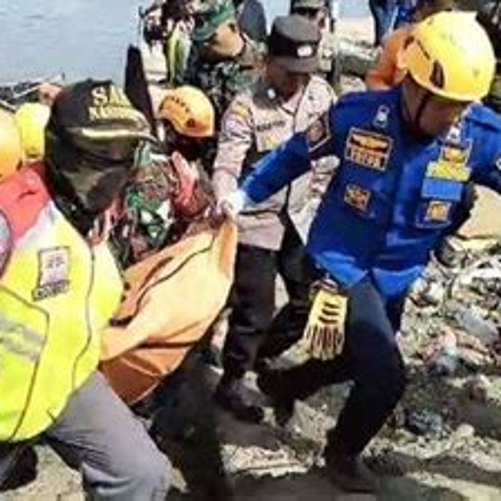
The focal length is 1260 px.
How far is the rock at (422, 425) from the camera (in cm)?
542.2
